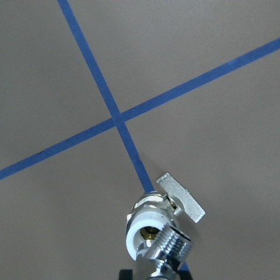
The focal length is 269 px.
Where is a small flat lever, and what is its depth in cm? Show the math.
Location: (181, 199)
Endpoints: (162, 175), (202, 217)
Apparent span = sqrt((202 - 162)**2 + (217 - 175)**2) = 58 px
Real span ~ 4.7 cm
Depth = focal length * real span / apparent span = 269 * 4.7 / 58 = 21.8 cm
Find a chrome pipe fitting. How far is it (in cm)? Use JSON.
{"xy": [172, 248], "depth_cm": 15.1}
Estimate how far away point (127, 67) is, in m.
0.283
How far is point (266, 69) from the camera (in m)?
0.263
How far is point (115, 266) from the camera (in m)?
0.290
